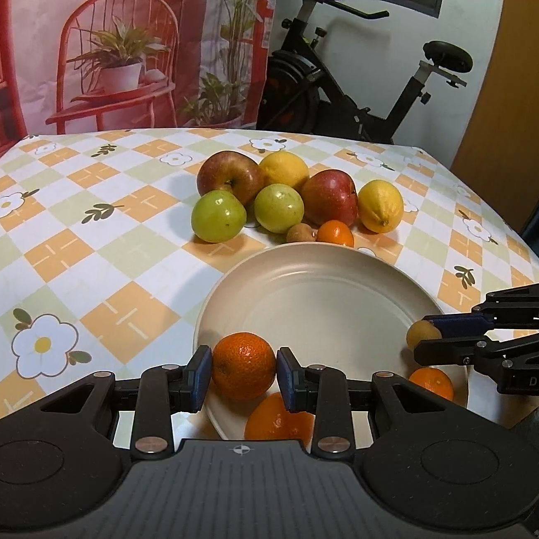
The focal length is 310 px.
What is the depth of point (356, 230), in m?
0.323
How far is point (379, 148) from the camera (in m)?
0.545
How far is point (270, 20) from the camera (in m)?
0.962
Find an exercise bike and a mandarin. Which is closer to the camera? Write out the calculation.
Exercise bike: at (290, 107), depth ≈ 127.5 cm
Mandarin: at (242, 358), depth ≈ 15.1 cm
Compare the depths: 15.1 < 127.5
Answer: mandarin
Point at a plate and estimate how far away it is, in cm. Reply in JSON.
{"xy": [343, 309], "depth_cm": 23.5}
